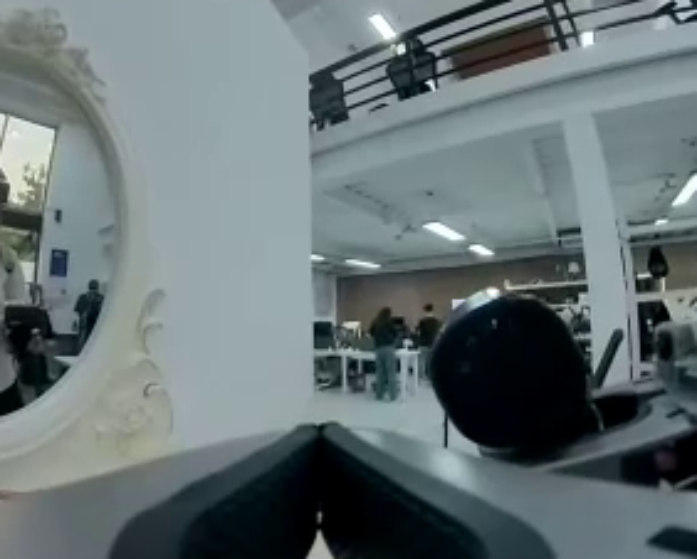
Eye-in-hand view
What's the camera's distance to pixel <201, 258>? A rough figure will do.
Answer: 721 millimetres
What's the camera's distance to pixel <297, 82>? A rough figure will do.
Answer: 1094 millimetres
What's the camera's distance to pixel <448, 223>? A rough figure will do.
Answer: 5117 millimetres
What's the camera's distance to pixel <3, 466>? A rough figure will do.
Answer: 375 millimetres
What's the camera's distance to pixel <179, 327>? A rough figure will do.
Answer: 663 millimetres
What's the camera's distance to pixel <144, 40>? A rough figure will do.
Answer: 589 millimetres
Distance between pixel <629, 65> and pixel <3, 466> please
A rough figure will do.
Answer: 3263 millimetres
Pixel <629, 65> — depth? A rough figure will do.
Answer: 1939 millimetres
